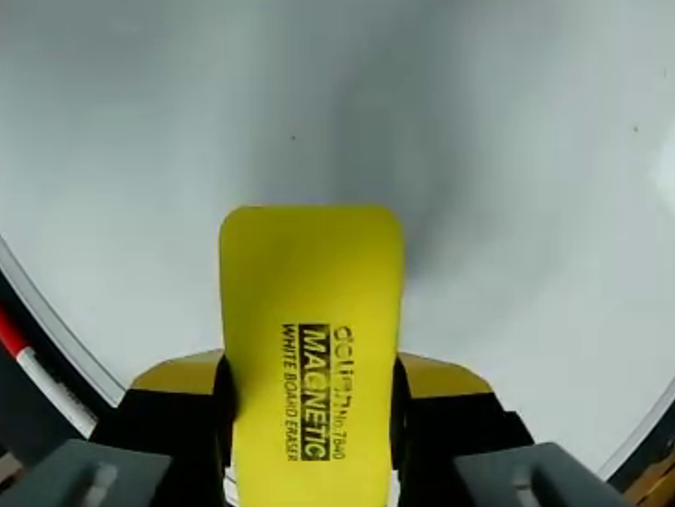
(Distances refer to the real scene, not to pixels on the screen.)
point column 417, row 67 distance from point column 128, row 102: 14.1 cm.
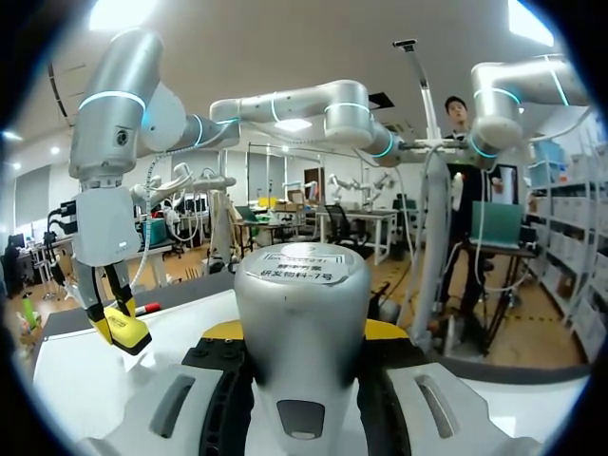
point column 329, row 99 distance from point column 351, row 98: 6.0 cm.
